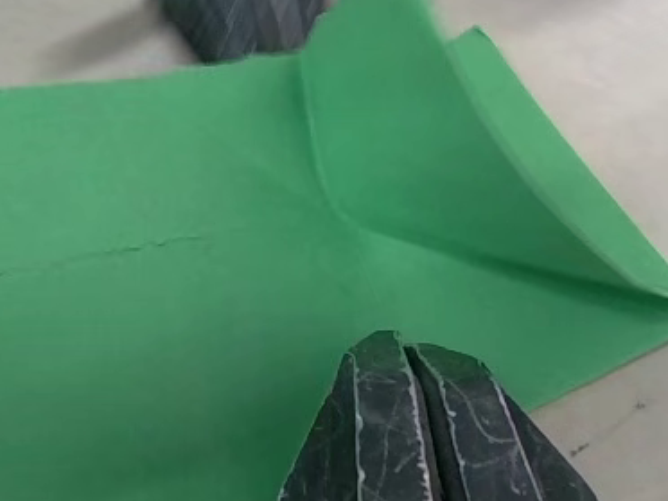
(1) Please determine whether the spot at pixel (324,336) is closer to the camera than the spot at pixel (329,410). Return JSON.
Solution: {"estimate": false}
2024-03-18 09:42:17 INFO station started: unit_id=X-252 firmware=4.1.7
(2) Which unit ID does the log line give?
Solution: X-252
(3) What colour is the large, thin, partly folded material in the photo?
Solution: It is green.
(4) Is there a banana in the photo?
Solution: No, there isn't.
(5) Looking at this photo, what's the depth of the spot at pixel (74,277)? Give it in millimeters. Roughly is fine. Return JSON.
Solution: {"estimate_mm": 116}
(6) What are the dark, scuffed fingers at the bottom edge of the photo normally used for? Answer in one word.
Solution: Gripping
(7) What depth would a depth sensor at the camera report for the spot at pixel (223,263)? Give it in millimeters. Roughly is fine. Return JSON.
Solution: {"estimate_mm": 119}
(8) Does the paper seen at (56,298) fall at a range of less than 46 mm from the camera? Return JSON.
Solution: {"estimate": false}
